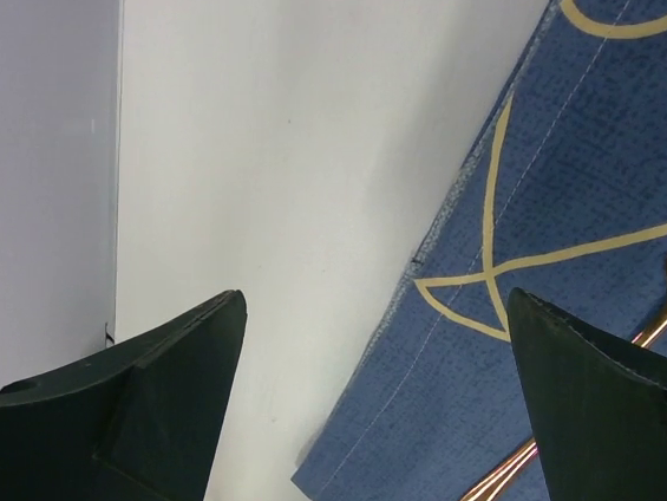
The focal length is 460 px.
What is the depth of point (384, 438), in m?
0.25
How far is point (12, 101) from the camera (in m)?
0.30
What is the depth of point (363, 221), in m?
0.21
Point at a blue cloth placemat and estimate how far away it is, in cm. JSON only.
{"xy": [610, 141], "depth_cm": 14.5}
